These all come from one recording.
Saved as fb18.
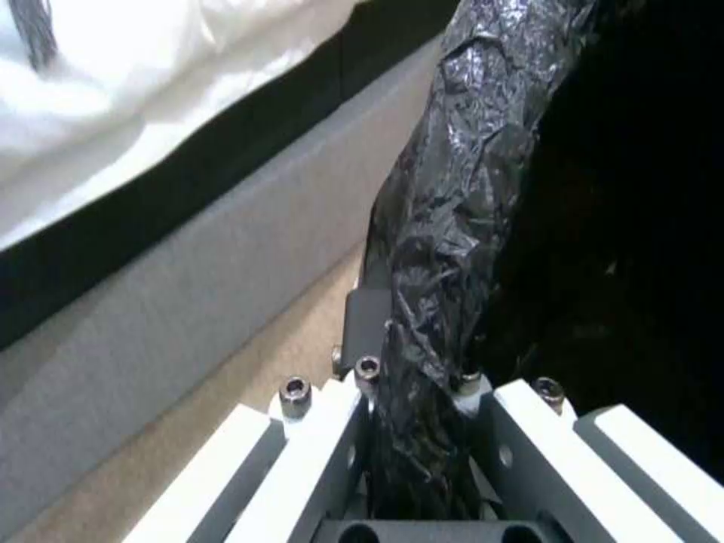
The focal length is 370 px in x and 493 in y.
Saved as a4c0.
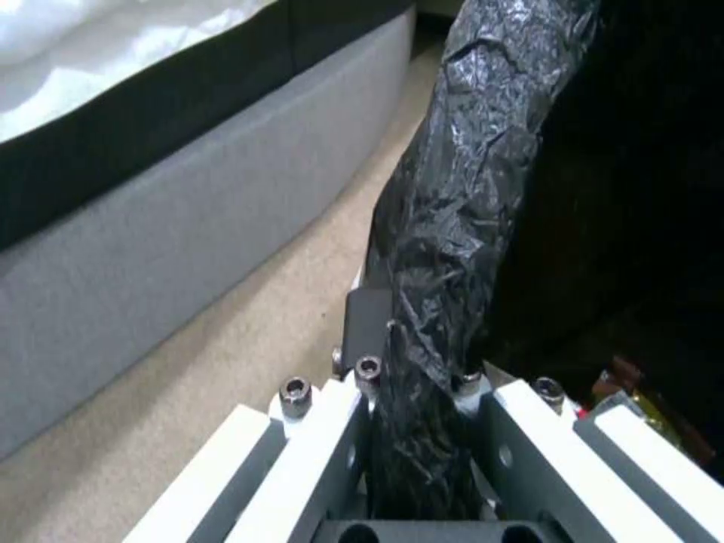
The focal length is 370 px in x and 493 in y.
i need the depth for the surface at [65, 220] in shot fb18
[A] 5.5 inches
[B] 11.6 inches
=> B
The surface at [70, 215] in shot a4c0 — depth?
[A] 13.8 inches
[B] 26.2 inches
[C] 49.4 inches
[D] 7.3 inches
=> A
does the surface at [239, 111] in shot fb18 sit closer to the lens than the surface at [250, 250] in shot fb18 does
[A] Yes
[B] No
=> A
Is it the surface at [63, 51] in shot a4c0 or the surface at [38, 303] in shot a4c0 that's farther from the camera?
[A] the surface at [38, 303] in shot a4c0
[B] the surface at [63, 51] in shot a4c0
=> A
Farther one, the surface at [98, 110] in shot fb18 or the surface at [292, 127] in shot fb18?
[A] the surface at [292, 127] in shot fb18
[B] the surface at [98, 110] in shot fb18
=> A
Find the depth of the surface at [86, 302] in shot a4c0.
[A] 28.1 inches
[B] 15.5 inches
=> B
